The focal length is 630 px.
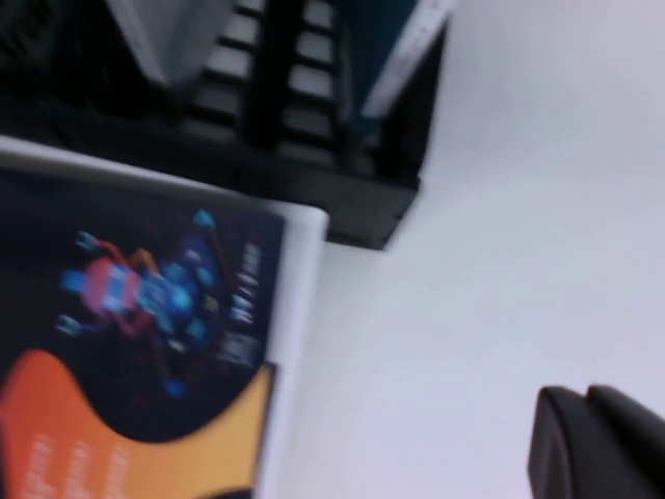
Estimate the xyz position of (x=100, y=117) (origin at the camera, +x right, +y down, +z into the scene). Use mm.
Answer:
(-101, -63, 277)

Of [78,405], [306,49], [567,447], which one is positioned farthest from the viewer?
[306,49]

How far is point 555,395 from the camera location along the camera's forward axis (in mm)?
110

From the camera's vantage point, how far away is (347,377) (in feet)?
1.150

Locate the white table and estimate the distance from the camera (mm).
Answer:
(499,208), 389 mm

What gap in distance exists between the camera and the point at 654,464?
0.294 feet

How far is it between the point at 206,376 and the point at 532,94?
0.922ft

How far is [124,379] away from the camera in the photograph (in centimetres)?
27.7

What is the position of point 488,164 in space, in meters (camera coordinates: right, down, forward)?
(0.099, -0.062, 0.397)

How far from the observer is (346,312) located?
0.361 metres

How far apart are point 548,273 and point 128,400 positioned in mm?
248

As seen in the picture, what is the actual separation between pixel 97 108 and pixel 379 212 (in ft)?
0.526

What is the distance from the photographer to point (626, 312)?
379 millimetres

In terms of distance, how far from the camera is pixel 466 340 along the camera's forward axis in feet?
1.192

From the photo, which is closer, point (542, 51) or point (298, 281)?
point (298, 281)

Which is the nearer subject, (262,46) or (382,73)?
(382,73)

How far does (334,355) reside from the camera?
1.159 ft
